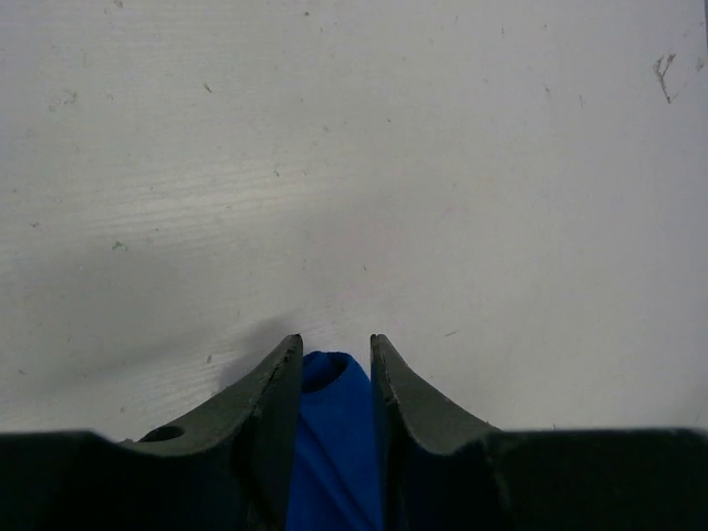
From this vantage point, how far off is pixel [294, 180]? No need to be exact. 24 cm
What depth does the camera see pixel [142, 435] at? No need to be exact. 21 cm
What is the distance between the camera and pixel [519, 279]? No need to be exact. 33 cm
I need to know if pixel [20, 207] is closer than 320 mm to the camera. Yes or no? yes
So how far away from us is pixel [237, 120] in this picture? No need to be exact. 22 cm
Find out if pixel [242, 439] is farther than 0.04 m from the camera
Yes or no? yes
